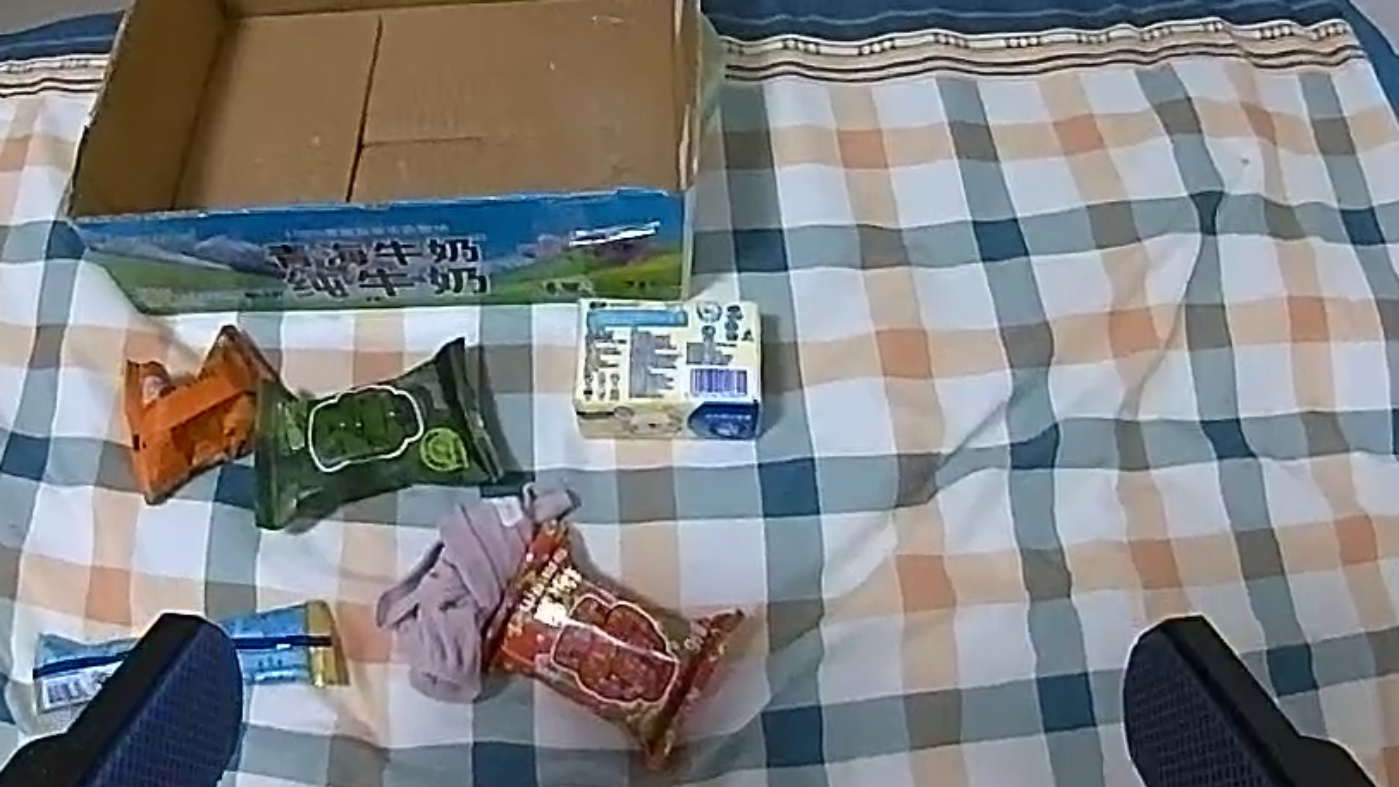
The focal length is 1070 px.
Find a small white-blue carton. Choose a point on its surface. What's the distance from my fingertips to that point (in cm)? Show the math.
Where the fingertips would meet: at (688, 608), depth ≈ 12.9 cm
Small white-blue carton: at (670, 369), depth ≈ 52.2 cm
Ahead = object depth - fingertip depth = 52.2 - 12.9 = 39.3 cm
Right of the fingertips ≈ -0.5 cm
Down from the fingertips ≈ -1.0 cm
Distance = √(ahead² + right² + down²) = √(39.3² + (-0.5)² + (-1.0)²) = 39.3 cm
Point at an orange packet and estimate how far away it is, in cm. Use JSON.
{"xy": [193, 412], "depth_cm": 50.6}
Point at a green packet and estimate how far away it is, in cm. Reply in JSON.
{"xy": [374, 434], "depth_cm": 50.3}
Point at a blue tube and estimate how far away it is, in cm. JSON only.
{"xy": [279, 644], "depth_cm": 46.9}
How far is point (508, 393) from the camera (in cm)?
55.5
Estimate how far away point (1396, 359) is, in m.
0.567
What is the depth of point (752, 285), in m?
0.588
